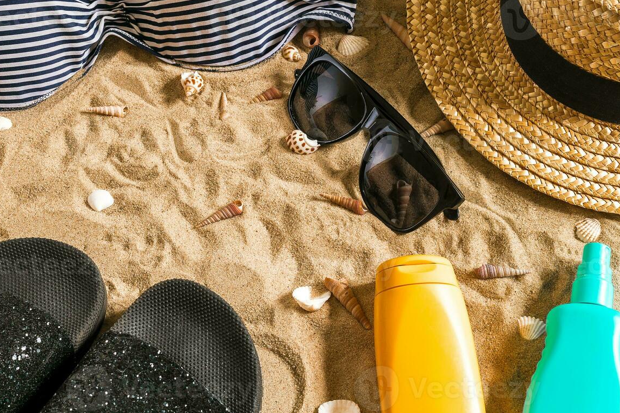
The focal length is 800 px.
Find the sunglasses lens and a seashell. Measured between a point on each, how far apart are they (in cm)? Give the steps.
Sunglasses lens: pixel (398, 182), depth ≈ 53.2 cm
Seashell: pixel (347, 299), depth ≈ 49.9 cm
Difference in the image plane ≈ 8.2 cm
Depth difference = 53.2 - 49.9 = 3.3 cm
Straight-line distance = √(difference in the image plane² + depth difference²) = √(8.2² + 3.3²) = 8.8 cm
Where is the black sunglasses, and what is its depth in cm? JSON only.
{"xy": [388, 147], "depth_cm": 53.5}
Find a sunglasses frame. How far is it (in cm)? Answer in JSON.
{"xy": [379, 130], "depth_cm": 54.0}
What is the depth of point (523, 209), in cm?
53.2
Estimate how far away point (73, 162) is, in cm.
55.2
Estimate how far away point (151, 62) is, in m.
0.594
